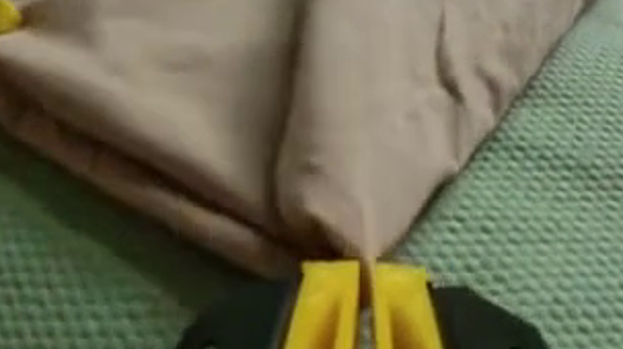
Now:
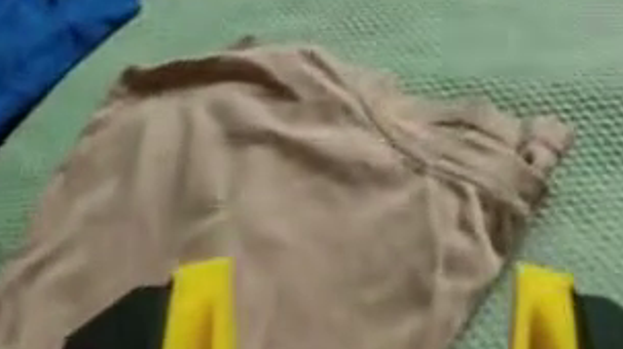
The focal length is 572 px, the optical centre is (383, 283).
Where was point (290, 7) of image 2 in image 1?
out of view
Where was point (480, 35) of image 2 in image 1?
out of view
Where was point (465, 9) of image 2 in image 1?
out of view
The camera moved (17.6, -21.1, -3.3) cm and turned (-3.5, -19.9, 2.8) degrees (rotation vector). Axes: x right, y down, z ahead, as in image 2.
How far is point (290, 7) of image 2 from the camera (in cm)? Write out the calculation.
In image 1: out of view, so can't triangulate
Estimated depth ≈ 43.3 cm
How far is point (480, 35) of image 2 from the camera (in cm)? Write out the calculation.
In image 1: out of view, so can't triangulate
Estimated depth ≈ 38.3 cm
